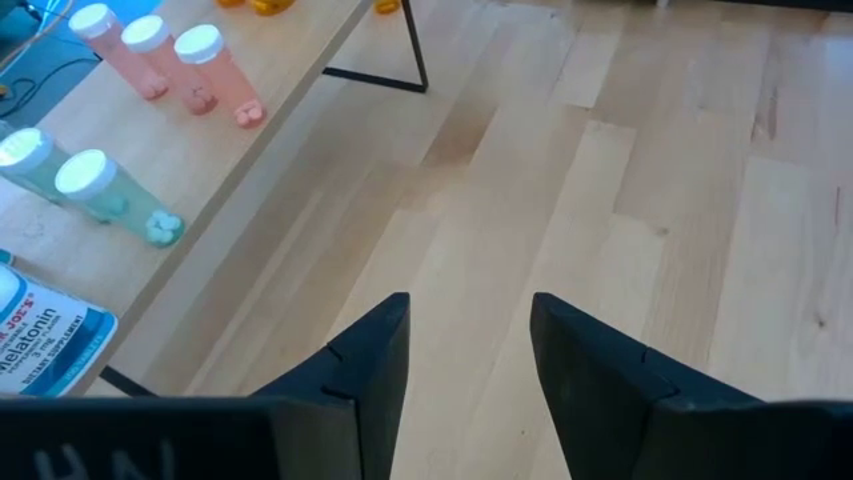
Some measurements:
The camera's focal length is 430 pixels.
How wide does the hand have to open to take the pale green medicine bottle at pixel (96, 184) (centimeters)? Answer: ~2.4 centimeters.
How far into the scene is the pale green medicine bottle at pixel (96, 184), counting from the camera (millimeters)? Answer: ~206 millimeters.
